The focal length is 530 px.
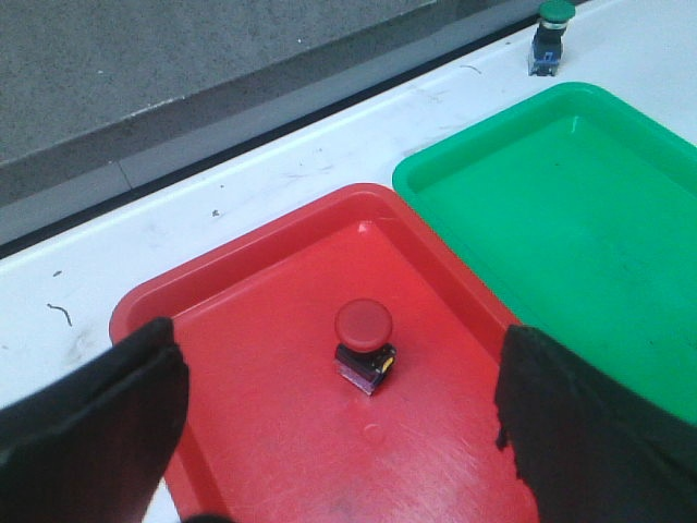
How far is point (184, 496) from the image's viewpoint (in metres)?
0.334

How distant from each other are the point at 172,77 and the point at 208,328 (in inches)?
9.15

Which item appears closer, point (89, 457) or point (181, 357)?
point (89, 457)

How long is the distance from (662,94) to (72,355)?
638 millimetres

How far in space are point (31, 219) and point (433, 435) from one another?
0.399 m

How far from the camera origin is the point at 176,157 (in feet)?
1.743

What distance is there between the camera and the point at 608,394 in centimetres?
8.1

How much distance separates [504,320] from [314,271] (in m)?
0.165

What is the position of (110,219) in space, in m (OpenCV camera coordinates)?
(-0.230, -0.017, 0.517)

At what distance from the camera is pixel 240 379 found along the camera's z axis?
1.333ft

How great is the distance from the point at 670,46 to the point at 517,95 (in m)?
0.212

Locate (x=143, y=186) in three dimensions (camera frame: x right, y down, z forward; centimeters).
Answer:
(-20.6, -5.1, 53.7)

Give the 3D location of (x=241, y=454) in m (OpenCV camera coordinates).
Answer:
(-0.075, 0.151, 0.372)

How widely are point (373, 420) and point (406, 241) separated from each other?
0.153 meters

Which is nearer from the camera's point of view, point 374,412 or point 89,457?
point 89,457

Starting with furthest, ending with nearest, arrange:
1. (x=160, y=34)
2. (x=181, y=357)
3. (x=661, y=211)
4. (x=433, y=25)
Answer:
(x=433, y=25) → (x=160, y=34) → (x=661, y=211) → (x=181, y=357)

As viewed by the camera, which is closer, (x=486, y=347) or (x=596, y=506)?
(x=596, y=506)

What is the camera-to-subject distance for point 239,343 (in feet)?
1.395

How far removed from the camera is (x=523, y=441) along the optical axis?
0.101 m

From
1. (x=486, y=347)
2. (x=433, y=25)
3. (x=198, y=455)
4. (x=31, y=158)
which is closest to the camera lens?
(x=198, y=455)

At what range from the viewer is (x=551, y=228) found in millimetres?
482

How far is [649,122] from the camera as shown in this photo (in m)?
0.528

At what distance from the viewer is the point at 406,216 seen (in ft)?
1.518
